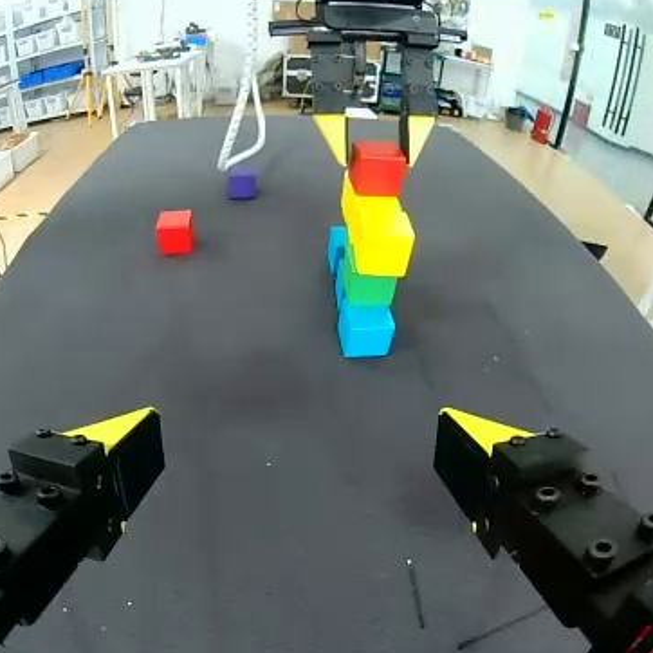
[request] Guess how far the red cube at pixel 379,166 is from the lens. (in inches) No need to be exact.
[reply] 9 in.
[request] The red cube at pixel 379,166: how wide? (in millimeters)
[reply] 37 mm.
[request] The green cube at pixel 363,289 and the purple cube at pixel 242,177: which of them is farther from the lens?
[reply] The purple cube.
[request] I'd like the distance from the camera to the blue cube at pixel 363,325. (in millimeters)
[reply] 241 mm.
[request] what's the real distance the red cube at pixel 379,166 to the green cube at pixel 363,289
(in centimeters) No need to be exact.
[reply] 8 cm.
